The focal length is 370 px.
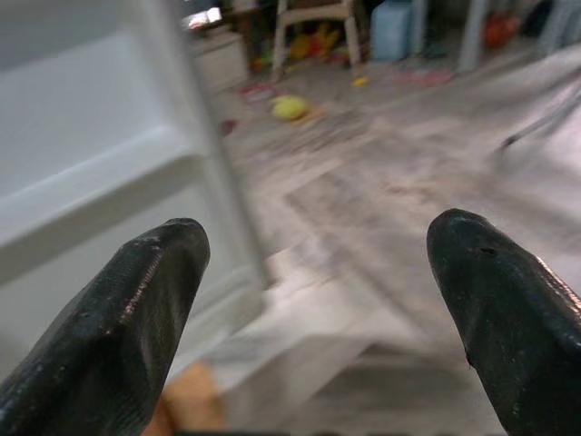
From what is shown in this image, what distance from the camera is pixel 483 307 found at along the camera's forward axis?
0.074 metres

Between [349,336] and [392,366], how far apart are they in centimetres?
12.2

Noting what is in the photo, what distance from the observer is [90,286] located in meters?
0.068

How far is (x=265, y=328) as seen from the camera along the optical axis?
3.202 feet

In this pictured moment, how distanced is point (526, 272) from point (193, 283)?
0.235 ft

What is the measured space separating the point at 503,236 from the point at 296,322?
0.935 metres

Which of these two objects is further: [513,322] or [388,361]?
[388,361]

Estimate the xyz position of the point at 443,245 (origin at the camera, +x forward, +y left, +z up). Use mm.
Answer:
(91, -37, -7)

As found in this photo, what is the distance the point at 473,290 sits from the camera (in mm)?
78

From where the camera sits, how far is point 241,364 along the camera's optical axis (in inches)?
36.10

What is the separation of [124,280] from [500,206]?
1287 mm

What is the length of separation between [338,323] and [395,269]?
0.231 metres

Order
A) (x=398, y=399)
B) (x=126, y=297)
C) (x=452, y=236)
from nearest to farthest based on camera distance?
(x=126, y=297) → (x=452, y=236) → (x=398, y=399)

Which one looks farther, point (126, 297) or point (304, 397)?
point (304, 397)

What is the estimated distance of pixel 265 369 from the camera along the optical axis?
901mm

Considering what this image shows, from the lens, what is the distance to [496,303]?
0.231 ft

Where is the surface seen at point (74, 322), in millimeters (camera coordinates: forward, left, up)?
(59, 35, -17)

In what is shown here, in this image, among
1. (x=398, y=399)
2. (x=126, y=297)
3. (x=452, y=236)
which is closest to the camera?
(x=126, y=297)

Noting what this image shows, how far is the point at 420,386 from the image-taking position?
836 mm

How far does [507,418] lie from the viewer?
6.9cm

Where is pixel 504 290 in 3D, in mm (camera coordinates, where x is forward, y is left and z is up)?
(69, -40, -14)

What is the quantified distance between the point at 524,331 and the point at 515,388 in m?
0.011

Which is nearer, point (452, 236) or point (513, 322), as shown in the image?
point (513, 322)
